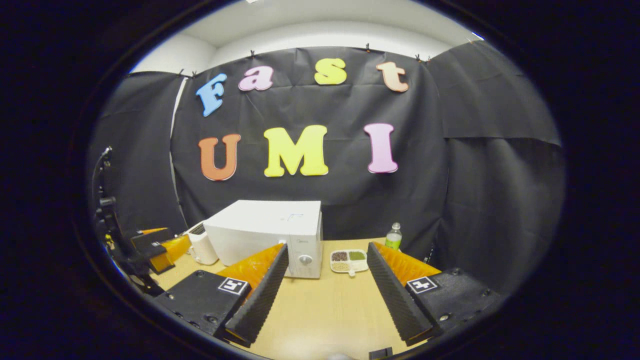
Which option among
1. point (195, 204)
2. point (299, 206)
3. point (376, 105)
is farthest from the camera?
point (195, 204)

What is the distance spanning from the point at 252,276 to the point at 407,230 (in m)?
1.048

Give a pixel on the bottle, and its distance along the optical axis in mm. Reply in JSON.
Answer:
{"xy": [393, 237], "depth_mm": 526}

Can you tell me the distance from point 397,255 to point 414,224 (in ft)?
3.173

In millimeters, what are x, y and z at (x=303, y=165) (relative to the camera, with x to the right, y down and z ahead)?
(-106, -116, 891)

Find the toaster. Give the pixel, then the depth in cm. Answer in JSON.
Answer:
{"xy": [202, 246], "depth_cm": 45.5}

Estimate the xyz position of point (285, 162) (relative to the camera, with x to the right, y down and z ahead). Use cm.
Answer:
(-20.7, -13.8, 87.5)

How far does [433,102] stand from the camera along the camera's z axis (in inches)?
28.00

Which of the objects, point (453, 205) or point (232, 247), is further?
point (453, 205)

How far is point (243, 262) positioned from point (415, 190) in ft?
3.182

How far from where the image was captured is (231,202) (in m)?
0.873

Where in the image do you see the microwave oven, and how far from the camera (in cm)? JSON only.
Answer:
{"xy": [270, 232], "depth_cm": 44.2}

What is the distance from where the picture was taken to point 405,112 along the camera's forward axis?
75.8cm

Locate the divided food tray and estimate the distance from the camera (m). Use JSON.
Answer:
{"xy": [349, 260], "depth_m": 0.602}

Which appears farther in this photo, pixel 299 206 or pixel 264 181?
pixel 264 181

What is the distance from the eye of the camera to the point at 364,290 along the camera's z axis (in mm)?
418

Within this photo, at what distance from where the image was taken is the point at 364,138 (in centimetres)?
82.8

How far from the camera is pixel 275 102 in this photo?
31.52 inches

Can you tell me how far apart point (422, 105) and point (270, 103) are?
0.936 meters

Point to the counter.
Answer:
(324, 315)

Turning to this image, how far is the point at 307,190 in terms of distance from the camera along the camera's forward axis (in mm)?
912

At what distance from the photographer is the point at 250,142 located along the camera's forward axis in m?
0.824
